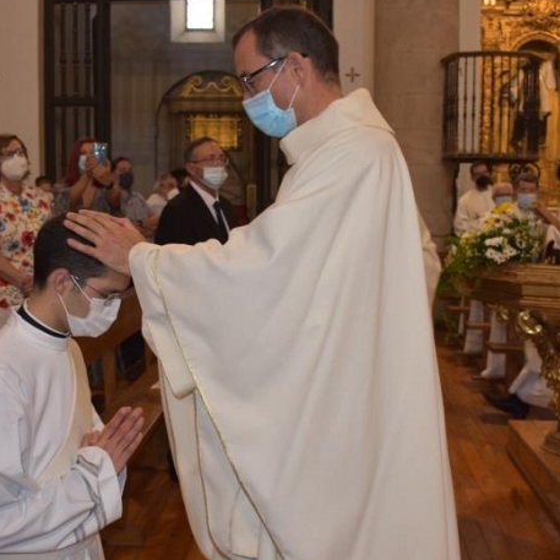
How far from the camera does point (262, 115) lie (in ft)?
9.50

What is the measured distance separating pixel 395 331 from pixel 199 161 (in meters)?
3.49

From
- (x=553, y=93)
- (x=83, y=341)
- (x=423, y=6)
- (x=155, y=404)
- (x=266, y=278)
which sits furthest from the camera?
(x=553, y=93)

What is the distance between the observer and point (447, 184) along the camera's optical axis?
11394 mm

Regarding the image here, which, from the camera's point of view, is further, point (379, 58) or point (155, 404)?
point (379, 58)

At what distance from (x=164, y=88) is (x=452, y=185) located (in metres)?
7.44

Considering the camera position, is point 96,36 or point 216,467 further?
point 96,36

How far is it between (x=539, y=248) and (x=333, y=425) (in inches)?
142

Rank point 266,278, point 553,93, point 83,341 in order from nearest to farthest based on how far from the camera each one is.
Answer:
point 266,278
point 83,341
point 553,93

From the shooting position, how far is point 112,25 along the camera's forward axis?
17.4 m

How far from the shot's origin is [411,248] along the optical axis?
2.66 metres

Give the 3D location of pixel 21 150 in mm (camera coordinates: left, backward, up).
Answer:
(1408, -5730, 707)

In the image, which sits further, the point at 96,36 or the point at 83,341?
the point at 96,36

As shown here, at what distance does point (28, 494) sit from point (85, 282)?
53 centimetres

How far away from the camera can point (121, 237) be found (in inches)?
104

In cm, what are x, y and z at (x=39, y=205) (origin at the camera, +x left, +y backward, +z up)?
(135, -589, 42)

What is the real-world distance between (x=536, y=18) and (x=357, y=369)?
1648 cm

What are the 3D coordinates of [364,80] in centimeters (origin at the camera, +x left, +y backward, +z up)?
(-89, -1105, 210)

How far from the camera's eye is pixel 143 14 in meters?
17.7

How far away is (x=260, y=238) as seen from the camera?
2.61 metres

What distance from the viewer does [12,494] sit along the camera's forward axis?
7.42 ft

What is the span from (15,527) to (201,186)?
3897 mm

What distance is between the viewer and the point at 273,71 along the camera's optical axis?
2846 mm
